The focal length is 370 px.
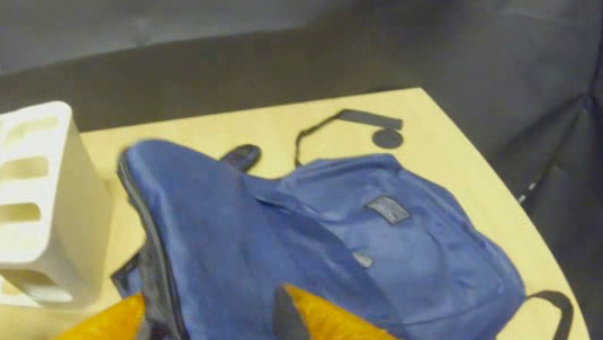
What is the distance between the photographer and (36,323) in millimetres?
337

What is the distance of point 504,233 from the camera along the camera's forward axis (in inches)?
18.59

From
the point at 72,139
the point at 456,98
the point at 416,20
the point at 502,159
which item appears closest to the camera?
the point at 72,139

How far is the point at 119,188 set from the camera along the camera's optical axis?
54.3 centimetres

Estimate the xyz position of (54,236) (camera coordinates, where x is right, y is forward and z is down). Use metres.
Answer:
(-0.228, 0.289, 0.075)

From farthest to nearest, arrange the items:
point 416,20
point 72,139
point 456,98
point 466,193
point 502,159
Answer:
point 502,159, point 456,98, point 416,20, point 466,193, point 72,139

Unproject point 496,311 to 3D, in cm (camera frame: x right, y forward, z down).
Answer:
(21.6, 32.4, 16.3)

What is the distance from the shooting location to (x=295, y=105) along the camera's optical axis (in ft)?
2.417

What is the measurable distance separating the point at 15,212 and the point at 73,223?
70mm

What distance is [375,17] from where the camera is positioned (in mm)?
621

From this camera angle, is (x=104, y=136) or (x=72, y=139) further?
(x=104, y=136)

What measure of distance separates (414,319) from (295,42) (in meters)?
0.530

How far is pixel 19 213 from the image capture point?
31.3cm

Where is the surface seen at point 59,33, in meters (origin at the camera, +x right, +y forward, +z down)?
(-0.418, 0.517, -0.284)

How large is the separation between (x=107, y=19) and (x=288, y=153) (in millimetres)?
412

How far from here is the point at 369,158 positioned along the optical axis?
0.518 m

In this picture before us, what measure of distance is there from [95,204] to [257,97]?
39.4 cm

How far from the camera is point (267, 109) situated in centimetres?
72.7

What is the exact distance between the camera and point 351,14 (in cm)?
60.8

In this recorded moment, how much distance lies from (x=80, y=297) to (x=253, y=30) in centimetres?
53.7

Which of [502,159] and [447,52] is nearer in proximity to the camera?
[447,52]

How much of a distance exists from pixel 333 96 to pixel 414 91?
0.621 ft
